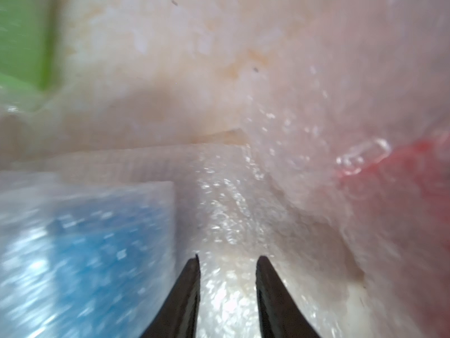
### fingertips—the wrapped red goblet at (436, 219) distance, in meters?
Around 0.118 m, I'd say.

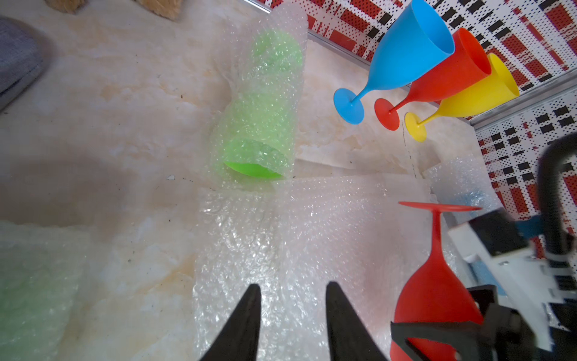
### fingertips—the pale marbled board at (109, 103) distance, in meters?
Around 0.269 m, I'd say.

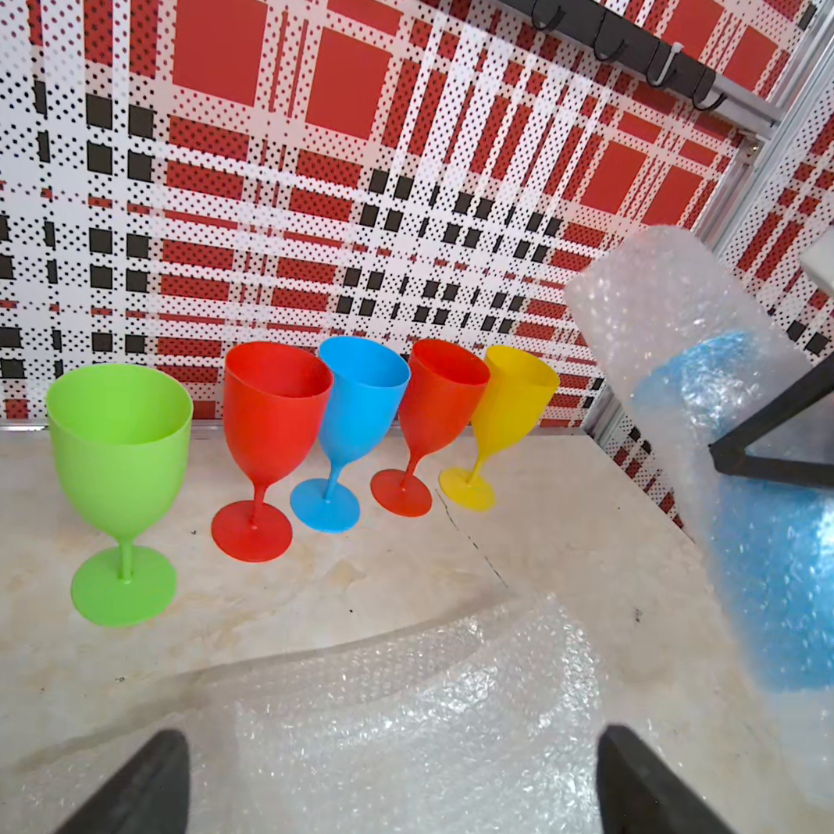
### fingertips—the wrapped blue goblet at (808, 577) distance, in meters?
Around 0.236 m, I'd say.

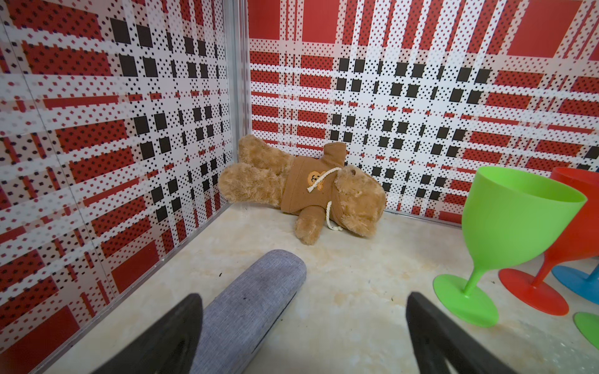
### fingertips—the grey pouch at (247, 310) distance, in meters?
Around 0.147 m, I'd say.

